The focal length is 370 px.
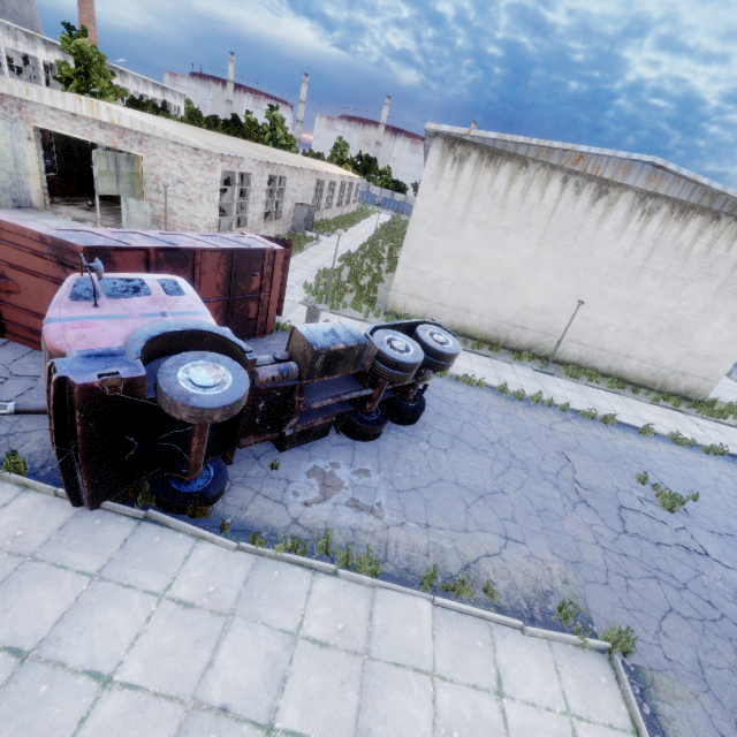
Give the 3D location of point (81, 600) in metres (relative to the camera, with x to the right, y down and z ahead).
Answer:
(-3.88, 3.14, 4.98)

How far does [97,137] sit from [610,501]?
25.6 meters

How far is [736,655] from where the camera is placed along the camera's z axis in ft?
21.9

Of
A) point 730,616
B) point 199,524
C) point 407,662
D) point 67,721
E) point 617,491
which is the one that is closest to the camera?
point 67,721

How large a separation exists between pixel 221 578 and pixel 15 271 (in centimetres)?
841

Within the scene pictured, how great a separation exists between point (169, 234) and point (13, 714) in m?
9.79

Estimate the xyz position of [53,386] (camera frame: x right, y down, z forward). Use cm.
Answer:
(-388, 22, 454)

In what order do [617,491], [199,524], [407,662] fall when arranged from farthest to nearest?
[617,491] > [199,524] > [407,662]

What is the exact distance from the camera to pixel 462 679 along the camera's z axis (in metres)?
5.27

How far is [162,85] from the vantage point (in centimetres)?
5791

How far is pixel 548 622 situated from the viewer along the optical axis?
635 centimetres

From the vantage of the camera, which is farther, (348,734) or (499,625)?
(499,625)

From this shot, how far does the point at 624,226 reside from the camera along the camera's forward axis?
15.4 metres

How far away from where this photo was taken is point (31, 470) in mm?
6457

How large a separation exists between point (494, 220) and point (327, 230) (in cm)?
2283

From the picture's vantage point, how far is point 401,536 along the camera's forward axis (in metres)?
7.16

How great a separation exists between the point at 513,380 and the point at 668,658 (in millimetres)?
9970

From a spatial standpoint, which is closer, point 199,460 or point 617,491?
point 199,460

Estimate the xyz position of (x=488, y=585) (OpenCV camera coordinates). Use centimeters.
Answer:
(210, 379, 643)

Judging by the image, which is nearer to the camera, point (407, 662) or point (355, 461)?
point (407, 662)

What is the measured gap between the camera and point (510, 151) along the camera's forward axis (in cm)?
1477

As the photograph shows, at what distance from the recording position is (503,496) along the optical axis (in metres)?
8.86

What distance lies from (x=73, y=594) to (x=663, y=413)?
20.2 meters
